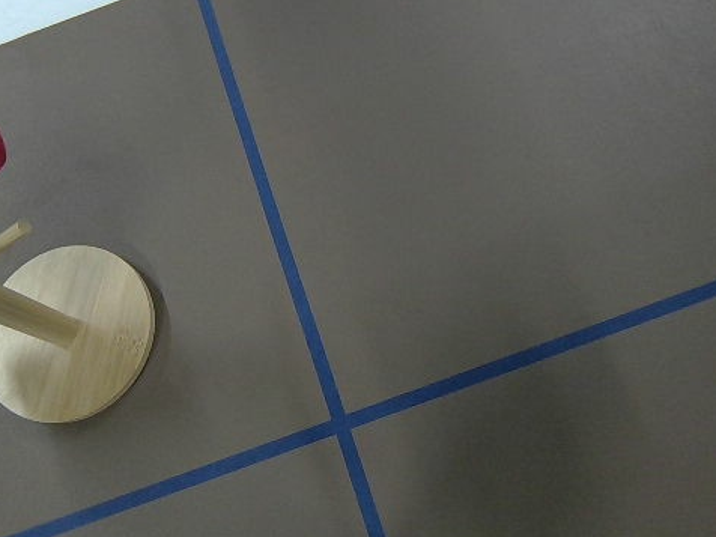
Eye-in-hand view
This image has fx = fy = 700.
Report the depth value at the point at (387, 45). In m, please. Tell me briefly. 0.545 m or so.
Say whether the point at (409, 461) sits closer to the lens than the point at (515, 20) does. Yes
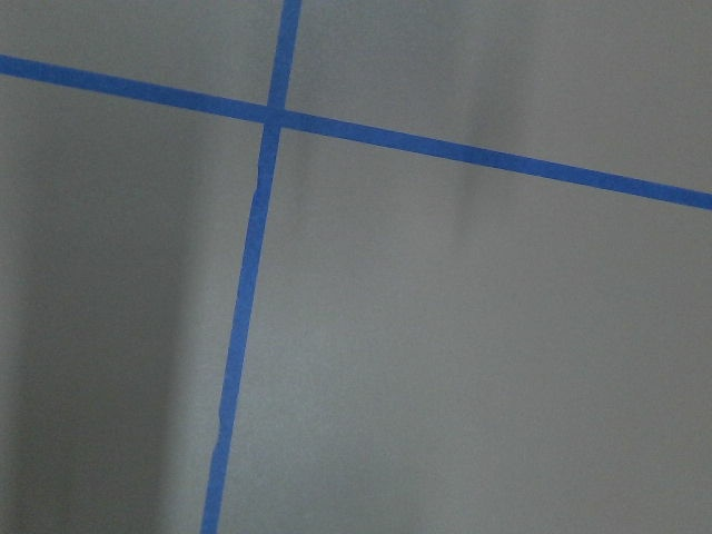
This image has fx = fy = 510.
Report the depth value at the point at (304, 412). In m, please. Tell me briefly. 0.322 m or so.
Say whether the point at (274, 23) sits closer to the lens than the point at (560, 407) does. Yes
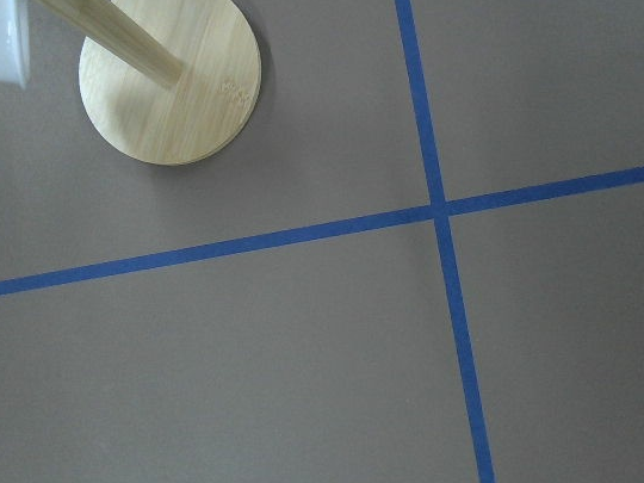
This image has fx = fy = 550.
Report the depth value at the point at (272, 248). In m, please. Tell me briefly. 0.382 m or so.
